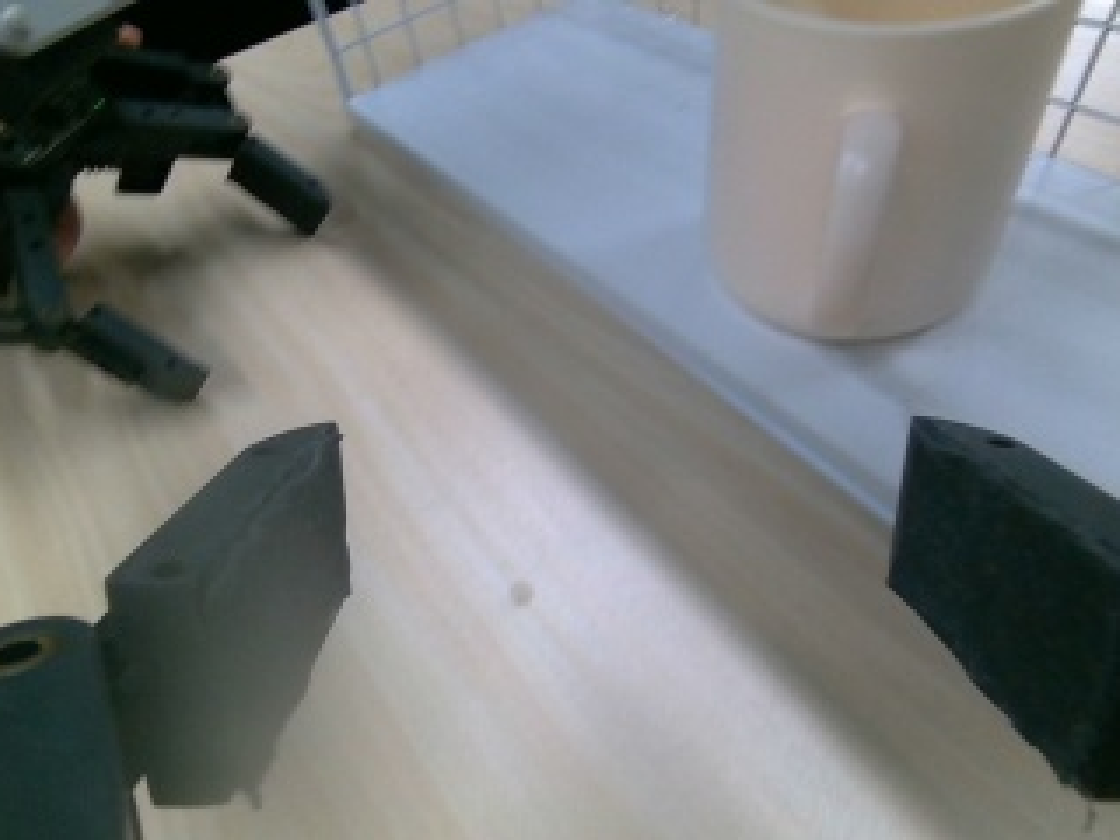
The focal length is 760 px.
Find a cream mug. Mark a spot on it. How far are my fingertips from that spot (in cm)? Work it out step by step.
Where the fingertips would meet: at (615, 463), depth ≈ 11.2 cm
Cream mug: at (880, 96), depth ≈ 16.5 cm
Ahead = object depth - fingertip depth = 16.5 - 11.2 = 5.3 cm
Right of the fingertips ≈ 6.2 cm
Down from the fingertips ≈ -7.7 cm
Distance = sqrt(ahead^2 + right^2 + down^2) = sqrt(5.3^2 + 6.2^2 + (-7.7)^2) = 11.2 cm
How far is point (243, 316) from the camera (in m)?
0.290
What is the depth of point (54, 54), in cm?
23.2
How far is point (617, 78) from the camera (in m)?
0.349
